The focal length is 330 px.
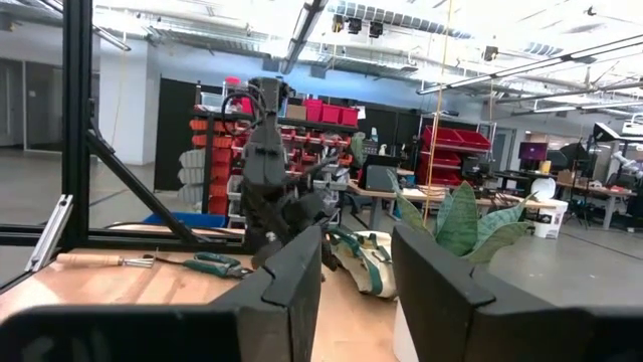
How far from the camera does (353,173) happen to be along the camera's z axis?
2.63 m

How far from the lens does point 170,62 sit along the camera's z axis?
17.305 ft

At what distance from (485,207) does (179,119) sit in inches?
137.61

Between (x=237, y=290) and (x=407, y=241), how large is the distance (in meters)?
0.05

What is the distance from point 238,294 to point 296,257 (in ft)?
0.07

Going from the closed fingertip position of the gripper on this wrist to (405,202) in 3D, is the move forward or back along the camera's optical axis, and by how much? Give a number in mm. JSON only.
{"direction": "forward", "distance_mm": 299}

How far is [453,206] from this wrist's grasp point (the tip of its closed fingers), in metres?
0.30

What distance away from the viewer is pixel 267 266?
75 millimetres

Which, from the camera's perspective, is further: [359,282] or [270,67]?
[270,67]

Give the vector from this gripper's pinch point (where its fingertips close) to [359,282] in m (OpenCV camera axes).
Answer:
(0.057, 0.160, 0.480)

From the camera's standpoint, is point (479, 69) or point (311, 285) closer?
point (311, 285)

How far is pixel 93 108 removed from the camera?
2.104 ft

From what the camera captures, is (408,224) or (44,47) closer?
(408,224)

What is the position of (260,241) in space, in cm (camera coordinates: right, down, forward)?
(-13.5, 13.0, 72.3)

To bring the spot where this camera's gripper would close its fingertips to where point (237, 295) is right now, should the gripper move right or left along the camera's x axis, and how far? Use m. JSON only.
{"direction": "left", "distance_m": 0.027}

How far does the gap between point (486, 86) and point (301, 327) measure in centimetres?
642.9

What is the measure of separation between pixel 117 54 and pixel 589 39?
678.7 cm

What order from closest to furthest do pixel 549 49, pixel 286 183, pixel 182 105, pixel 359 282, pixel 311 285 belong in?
1. pixel 311 285
2. pixel 286 183
3. pixel 359 282
4. pixel 182 105
5. pixel 549 49

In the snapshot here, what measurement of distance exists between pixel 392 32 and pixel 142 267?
16.567 ft

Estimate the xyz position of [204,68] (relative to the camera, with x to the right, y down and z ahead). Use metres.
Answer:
(-1.934, -1.878, 5.347)

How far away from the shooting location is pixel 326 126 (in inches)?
94.38

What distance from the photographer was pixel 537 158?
4883 millimetres

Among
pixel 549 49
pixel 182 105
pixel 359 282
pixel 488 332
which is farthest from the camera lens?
pixel 549 49

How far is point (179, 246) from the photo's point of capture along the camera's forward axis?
690mm

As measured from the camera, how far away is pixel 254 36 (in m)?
5.08

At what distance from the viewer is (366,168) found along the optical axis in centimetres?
242.0

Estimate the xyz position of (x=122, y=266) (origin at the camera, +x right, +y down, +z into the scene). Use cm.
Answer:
(-37.0, 15.5, 59.9)
